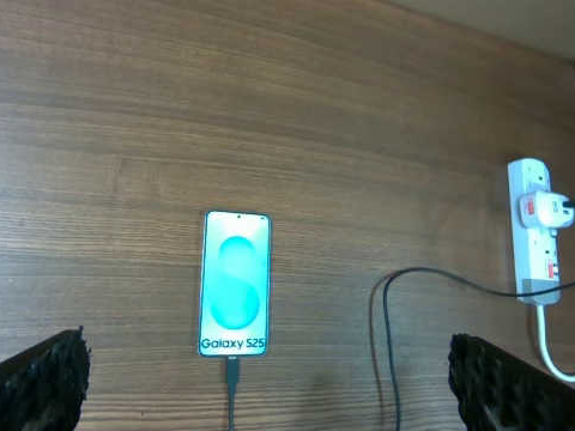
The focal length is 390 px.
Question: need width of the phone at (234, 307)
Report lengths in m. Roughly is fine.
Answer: 0.07

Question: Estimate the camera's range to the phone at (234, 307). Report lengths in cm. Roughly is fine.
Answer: 39

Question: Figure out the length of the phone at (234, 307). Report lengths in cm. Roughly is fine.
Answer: 14

